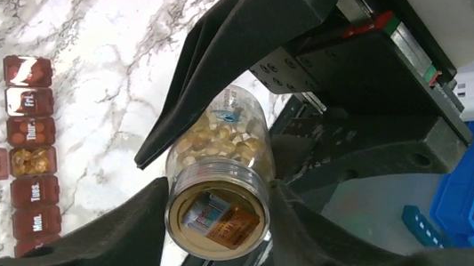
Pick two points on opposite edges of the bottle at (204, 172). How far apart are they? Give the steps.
Real span ~ 4.7 cm
Edges: (166, 172), (274, 173)
Span in pixels = sqrt((274 - 166)**2 + (173 - 172)**2) = 108 px
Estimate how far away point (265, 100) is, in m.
0.510
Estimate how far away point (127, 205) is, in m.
0.109
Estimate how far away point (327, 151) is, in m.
0.157
